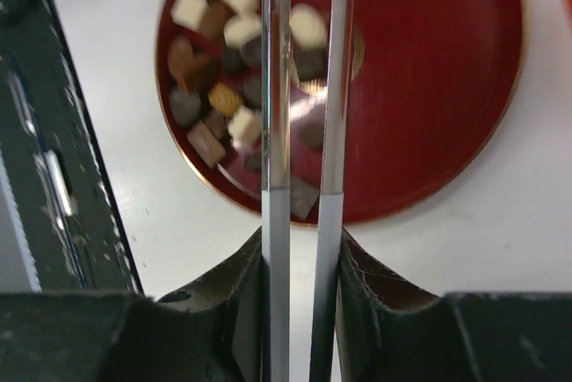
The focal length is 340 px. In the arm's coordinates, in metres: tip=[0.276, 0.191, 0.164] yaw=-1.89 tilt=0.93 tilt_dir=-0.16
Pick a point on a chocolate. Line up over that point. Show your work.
Chocolate: pixel (209, 149)
Going straight down, the gripper lands at: (340, 216)
Offset right in the picture ≈ -0.114 m
Offset up in the picture ≈ 0.059 m
Picture right, in the arm's axes = (cos(yaw), sin(yaw)) = (cos(-1.89), sin(-1.89)) = (-0.314, -0.949)
Picture up, in the arm's axes = (-sin(yaw), cos(yaw)) = (0.949, -0.314)
Move = offset right · picture right + offset up · picture up = -0.114 · (-0.314, -0.949) + 0.059 · (0.949, -0.314) = (0.092, 0.090) m
Goal = tip + move = (0.276, 0.191) + (0.092, 0.090) = (0.368, 0.281) m
Distance to move = √(0.092² + 0.090²) = 0.129 m
Already lined up (within 0.02 m)? 0.129 ≥ 0.02, so no
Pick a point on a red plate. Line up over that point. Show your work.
Red plate: pixel (438, 53)
Going straight down, the gripper lands at: (340, 216)
Offset right in the picture ≈ 0.082 m
Offset up in the picture ≈ 0.131 m
Picture right, in the arm's axes = (cos(yaw), sin(yaw)) = (cos(-1.89), sin(-1.89)) = (-0.314, -0.949)
Picture up, in the arm's axes = (-sin(yaw), cos(yaw)) = (0.949, -0.314)
Move = offset right · picture right + offset up · picture up = 0.082 · (-0.314, -0.949) + 0.131 · (0.949, -0.314) = (0.099, -0.119) m
Goal = tip + move = (0.276, 0.191) + (0.099, -0.119) = (0.375, 0.072) m
Distance to move = √(0.099² + (-0.119)²) = 0.155 m
Already lined up (within 0.02 m)? 0.155 ≥ 0.02, so no
